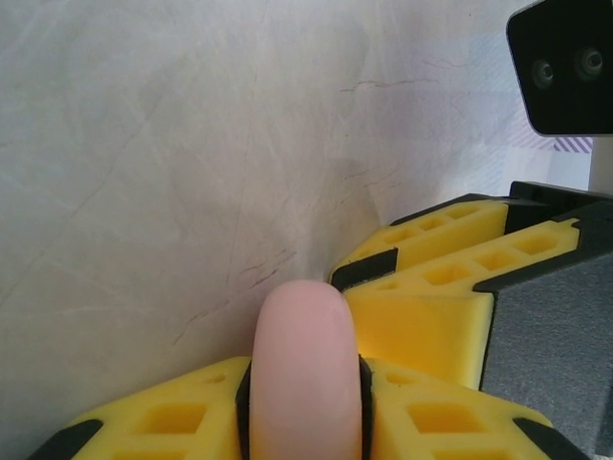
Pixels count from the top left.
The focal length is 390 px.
Q1. Tell me the distance from the viewpoint to the charging case at pixel <305, 379>.
[A] 119 mm
[B] 64 mm
[C] 35 mm
[D] 218 mm
A1. B

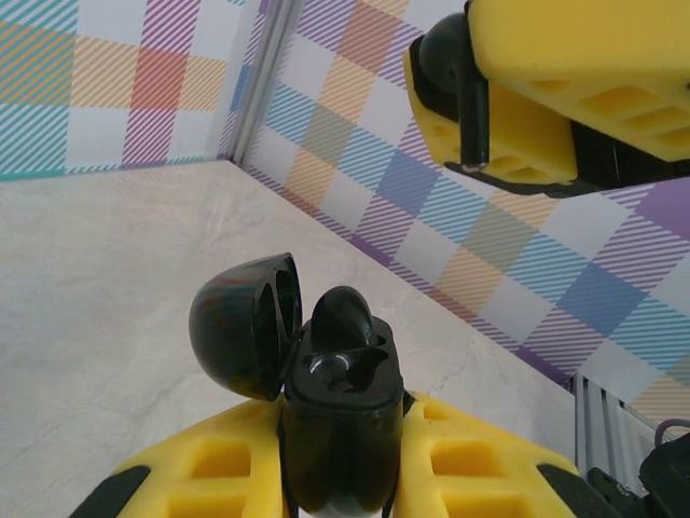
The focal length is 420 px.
Q2. Tell me the distance from the viewpoint to the charging case at pixel <343, 459>.
[A] 62 mm
[B] 122 mm
A2. A

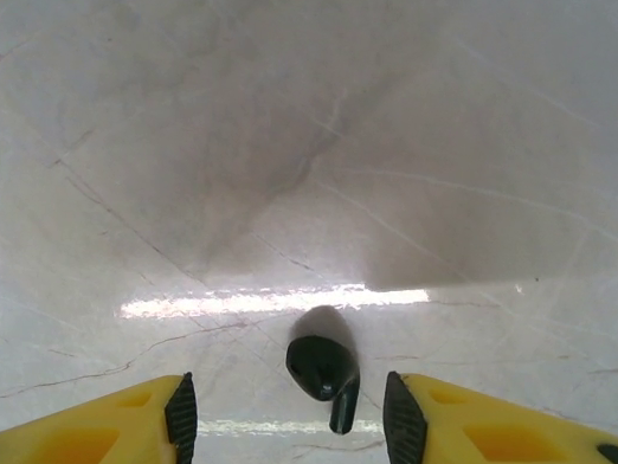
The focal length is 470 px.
Q3. Tell me the distance from the viewpoint to the pale marbled desk at pixel <265, 115>.
[A] 44 mm
[B] 95 mm
[C] 20 mm
A3. B

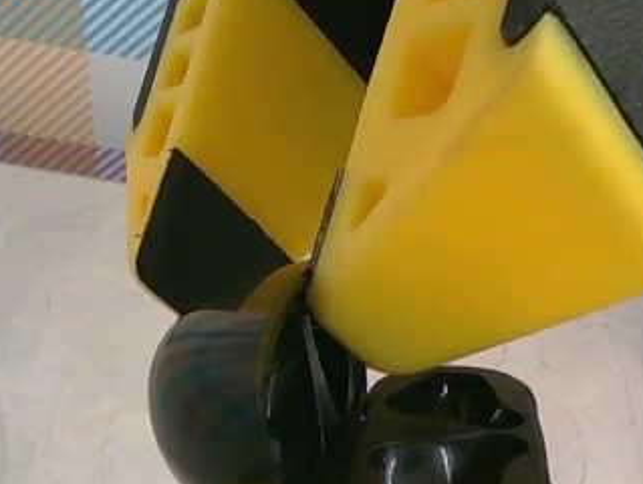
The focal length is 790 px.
Q4. Tell me the distance from the viewpoint to the point at <180, 361>.
[A] 76 mm
[B] 142 mm
A4. A

